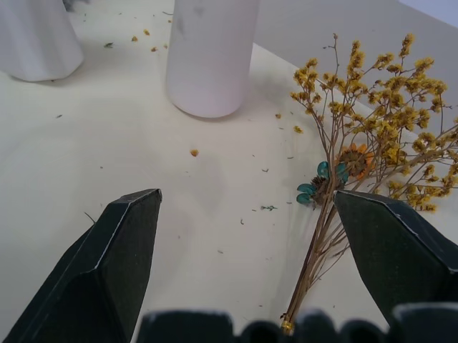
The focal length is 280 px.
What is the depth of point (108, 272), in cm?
6.2
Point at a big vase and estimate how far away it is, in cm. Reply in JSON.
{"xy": [211, 53], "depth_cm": 22.7}
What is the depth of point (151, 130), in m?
0.268
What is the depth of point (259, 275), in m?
0.210
